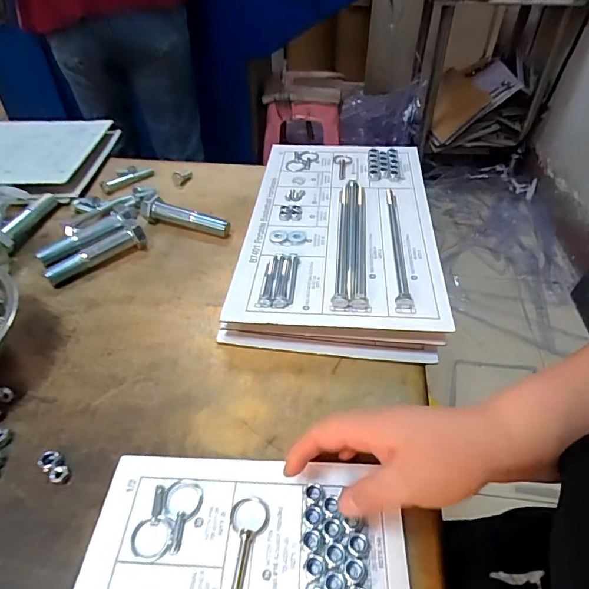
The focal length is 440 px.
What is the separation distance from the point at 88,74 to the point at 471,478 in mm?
1290

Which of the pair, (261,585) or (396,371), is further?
(396,371)

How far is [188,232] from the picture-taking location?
1.969 feet

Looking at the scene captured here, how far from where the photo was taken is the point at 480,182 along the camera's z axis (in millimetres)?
2160

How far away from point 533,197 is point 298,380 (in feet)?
6.63

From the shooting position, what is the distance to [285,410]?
400 millimetres

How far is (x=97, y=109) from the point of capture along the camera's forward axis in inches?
49.00

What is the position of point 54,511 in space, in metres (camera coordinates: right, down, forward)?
(-0.185, 0.167, 0.336)

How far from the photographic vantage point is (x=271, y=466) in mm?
353

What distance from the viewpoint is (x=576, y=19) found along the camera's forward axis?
1.76 m

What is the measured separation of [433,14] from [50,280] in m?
1.88

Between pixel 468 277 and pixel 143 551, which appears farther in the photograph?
pixel 468 277

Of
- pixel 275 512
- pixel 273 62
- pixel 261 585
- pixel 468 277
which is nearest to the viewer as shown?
pixel 261 585

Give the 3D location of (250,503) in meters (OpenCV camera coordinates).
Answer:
(-0.033, 0.159, 0.332)

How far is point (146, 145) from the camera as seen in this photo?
134.9 cm

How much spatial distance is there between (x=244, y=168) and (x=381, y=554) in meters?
0.61

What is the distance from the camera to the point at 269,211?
0.58m

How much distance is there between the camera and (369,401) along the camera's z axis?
40.4 cm

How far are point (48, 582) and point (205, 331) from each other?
0.802 ft

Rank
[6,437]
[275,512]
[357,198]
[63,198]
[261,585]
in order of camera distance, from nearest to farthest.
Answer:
[261,585] → [275,512] → [6,437] → [357,198] → [63,198]

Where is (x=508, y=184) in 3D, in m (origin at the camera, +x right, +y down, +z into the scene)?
(1.026, -0.529, 2.095)

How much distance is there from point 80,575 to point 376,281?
0.36 meters

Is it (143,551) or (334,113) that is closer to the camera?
(143,551)
